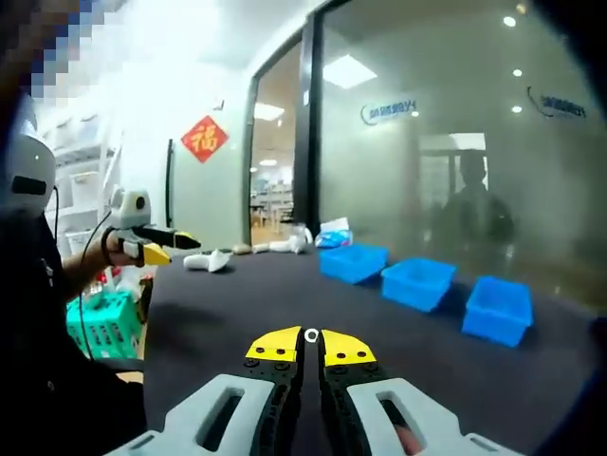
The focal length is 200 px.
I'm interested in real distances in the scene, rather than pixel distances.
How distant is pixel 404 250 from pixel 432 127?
0.417 meters

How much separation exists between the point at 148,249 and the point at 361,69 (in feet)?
3.108

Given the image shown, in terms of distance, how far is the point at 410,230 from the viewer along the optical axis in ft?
1.982

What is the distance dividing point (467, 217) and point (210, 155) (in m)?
1.789

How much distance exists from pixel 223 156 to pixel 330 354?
181.8 centimetres

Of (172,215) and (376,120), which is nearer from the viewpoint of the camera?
(376,120)

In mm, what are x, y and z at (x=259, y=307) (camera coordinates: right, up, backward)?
(-93, -127, -326)

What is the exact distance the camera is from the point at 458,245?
473mm

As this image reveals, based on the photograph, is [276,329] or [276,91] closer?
[276,329]

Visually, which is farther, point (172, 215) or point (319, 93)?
point (172, 215)

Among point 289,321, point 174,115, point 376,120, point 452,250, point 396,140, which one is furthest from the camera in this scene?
point 174,115

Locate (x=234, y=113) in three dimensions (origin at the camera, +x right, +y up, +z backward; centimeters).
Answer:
(-71.7, 110.8, -150.0)

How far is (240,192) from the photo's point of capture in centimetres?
168.7

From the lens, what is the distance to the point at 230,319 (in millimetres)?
278

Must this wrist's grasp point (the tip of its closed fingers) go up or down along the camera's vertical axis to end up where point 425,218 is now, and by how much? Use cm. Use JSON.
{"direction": "up", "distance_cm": 10.4}

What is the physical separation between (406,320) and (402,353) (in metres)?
0.085

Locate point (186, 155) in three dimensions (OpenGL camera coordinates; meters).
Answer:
(-1.073, 0.671, -1.362)

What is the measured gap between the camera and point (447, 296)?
341 mm

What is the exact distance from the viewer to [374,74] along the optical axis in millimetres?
593

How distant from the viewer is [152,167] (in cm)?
121.1

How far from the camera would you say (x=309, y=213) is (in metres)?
0.967

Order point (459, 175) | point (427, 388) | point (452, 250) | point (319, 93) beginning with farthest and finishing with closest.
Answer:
point (319, 93), point (452, 250), point (459, 175), point (427, 388)

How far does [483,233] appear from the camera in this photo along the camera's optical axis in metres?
0.406

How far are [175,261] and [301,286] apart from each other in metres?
0.421

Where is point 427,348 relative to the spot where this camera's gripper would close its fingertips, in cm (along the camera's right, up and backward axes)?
(14.1, -9.6, -7.8)

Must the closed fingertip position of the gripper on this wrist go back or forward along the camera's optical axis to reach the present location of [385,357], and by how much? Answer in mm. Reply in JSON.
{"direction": "forward", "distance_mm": 75}

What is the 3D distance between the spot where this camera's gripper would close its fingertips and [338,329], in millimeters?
167
